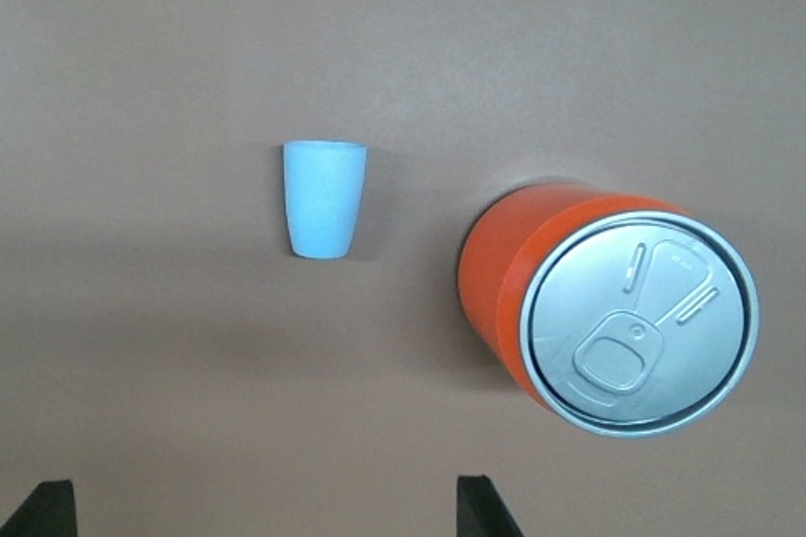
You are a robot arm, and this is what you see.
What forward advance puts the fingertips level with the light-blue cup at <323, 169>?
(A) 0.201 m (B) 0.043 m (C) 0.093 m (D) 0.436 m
(D)
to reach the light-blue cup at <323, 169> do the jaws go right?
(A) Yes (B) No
(A)
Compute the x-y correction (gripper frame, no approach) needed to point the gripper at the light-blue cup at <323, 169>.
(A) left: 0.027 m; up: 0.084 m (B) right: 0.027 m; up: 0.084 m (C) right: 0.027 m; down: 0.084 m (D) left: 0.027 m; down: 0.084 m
(B)
